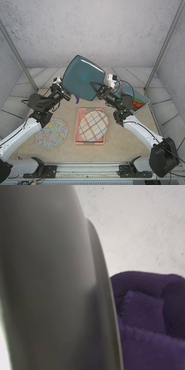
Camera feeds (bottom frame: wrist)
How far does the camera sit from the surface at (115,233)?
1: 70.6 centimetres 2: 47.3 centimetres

1

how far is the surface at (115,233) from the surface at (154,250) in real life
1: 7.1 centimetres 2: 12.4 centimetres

2

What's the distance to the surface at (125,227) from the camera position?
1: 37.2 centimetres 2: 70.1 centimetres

2

